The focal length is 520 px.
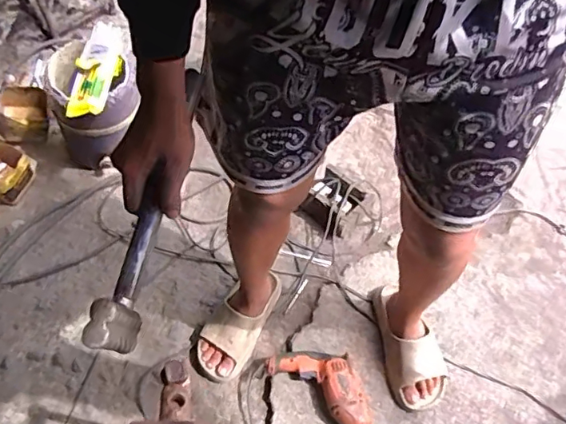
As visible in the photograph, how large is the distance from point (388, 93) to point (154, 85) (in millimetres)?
250

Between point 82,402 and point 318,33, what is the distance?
37.63 inches

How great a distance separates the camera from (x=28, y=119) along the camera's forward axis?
1354 mm

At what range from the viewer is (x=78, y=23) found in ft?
5.588

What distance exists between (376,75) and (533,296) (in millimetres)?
1013

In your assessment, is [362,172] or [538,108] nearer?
[538,108]

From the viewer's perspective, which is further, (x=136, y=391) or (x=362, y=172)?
(x=362, y=172)

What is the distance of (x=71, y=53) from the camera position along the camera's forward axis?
4.120ft

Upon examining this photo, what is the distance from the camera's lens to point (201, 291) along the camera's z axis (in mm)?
1281

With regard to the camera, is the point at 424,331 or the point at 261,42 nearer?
the point at 261,42

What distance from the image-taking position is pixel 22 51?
166.1 centimetres

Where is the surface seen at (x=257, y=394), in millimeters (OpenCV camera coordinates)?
(-61, 421, 1154)

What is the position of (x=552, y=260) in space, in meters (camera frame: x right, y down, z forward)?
(0.698, 0.137, 1.423)

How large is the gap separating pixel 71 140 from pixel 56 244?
0.317 m

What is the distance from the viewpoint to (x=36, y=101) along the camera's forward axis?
143.1cm

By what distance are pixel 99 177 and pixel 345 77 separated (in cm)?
99.9

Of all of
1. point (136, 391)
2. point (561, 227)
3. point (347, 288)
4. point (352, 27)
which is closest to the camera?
point (352, 27)

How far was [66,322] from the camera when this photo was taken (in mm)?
1194

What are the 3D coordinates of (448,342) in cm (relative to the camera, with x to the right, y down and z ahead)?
(39.5, 32.1, 126.7)

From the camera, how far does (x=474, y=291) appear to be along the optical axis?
1.342 meters

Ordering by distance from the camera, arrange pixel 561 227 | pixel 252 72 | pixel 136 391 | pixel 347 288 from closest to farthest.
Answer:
pixel 252 72 → pixel 136 391 → pixel 347 288 → pixel 561 227

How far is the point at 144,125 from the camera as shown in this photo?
56.2cm

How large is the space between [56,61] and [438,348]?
1122 mm
